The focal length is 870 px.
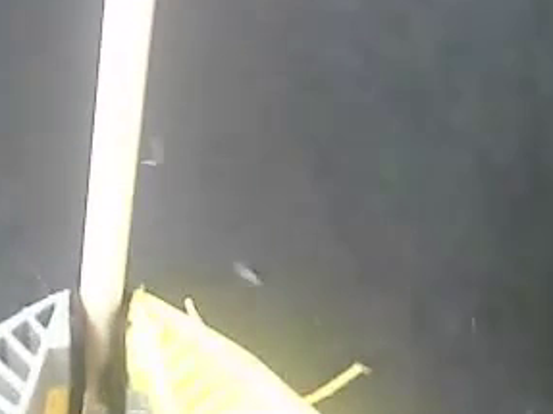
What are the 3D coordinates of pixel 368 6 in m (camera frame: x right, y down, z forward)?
(0.025, -0.055, 0.241)

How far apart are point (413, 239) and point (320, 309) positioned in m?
0.031

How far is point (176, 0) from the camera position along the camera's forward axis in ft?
0.810

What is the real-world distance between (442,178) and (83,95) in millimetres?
107

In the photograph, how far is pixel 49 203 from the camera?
25.6cm

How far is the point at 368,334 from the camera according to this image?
237 mm

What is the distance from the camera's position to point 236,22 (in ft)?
0.802

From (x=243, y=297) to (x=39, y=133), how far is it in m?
0.079

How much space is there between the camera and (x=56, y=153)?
0.840ft

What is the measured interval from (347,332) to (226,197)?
0.050 m

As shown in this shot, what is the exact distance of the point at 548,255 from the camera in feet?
0.737

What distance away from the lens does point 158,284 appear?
250 mm

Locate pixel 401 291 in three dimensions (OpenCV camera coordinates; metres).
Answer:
(0.033, 0.022, 0.233)

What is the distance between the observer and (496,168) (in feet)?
0.748

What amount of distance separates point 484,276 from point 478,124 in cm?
3.9

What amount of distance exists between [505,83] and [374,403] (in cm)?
9.0

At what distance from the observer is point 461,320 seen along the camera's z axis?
229mm

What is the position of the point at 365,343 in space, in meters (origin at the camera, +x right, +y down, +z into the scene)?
(0.023, 0.037, 0.237)
